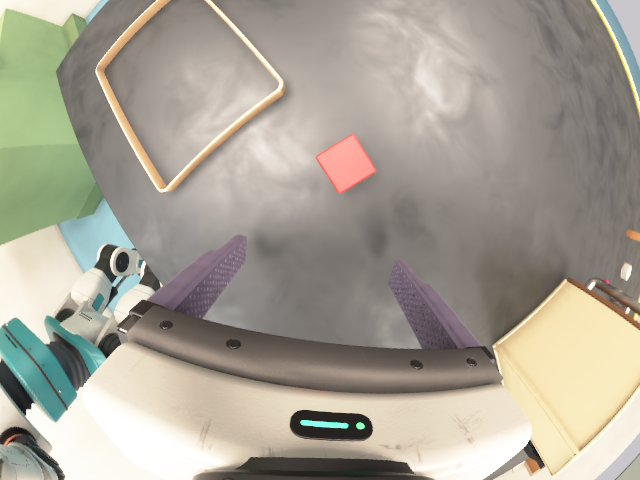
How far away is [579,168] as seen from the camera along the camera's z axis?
0.657 ft

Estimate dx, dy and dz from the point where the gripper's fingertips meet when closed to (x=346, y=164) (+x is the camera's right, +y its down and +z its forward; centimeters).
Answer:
(2.1, -7.8, -2.3)

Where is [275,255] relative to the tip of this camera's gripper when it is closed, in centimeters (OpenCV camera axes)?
(-4.4, -0.3, 3.1)

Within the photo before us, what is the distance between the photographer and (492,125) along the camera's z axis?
196 mm

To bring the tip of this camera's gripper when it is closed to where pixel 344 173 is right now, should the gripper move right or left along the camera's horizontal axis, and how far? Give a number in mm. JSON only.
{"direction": "right", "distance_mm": 19}

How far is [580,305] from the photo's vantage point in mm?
196

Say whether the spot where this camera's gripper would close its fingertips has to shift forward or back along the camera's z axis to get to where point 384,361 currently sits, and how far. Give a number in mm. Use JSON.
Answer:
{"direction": "back", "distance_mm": 138}

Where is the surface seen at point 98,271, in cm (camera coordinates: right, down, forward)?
(-81.7, 11.6, 63.3)

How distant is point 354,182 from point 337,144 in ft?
0.108

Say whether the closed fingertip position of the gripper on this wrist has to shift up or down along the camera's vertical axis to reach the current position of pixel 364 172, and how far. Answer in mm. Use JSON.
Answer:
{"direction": "up", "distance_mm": 72}

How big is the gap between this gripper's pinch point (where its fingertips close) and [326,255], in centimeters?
3.1

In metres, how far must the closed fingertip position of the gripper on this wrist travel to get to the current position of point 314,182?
0.072

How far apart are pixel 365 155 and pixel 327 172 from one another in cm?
3.3

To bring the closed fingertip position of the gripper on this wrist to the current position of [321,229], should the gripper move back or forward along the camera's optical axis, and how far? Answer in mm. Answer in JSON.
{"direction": "forward", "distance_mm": 23}

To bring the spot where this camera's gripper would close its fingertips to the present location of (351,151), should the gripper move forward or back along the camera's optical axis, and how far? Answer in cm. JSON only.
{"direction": "back", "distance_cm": 2.6}

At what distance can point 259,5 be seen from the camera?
0.534 ft

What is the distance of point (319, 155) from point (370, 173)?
0.043 metres

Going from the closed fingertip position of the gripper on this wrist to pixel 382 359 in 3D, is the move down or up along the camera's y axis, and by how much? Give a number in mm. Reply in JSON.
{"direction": "down", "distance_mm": 20}

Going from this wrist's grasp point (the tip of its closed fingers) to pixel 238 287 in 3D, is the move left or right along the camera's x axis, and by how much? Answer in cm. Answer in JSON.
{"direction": "left", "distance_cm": 8.7}

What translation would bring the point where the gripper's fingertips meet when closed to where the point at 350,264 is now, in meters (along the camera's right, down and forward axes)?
(0.031, 0.006, 0.033)
